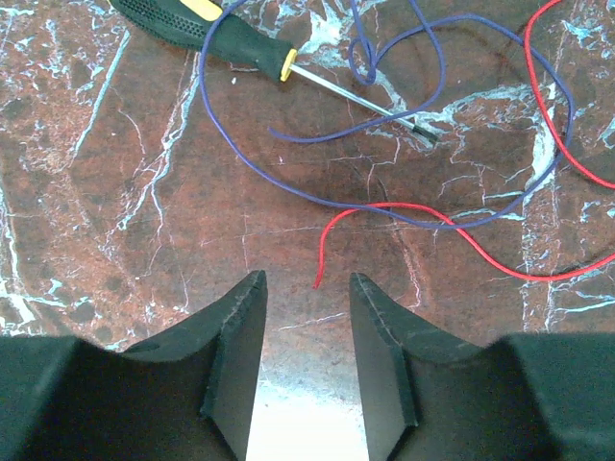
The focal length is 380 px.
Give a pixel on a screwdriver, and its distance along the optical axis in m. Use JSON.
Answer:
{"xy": [240, 43], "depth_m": 0.159}

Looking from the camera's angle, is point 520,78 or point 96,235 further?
point 96,235

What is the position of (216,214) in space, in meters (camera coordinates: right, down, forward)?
(-0.046, -0.009, 0.187)

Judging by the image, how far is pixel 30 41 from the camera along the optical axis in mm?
181

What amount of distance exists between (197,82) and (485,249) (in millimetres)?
160

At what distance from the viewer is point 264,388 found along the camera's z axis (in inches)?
7.76

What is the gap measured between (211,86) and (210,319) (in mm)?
127

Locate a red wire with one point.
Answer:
[400, 204]

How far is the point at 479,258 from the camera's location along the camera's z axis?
181mm

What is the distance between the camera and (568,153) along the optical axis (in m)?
0.17

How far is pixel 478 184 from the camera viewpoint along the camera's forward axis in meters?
0.18

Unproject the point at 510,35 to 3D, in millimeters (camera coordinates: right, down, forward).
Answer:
(87, -86, 162)

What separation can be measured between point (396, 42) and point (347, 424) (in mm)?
190

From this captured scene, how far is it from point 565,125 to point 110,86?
0.706 feet

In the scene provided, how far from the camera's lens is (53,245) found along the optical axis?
0.19m

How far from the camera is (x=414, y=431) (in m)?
0.06

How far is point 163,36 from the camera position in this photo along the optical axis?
6.30 inches

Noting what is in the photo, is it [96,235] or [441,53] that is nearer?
[441,53]
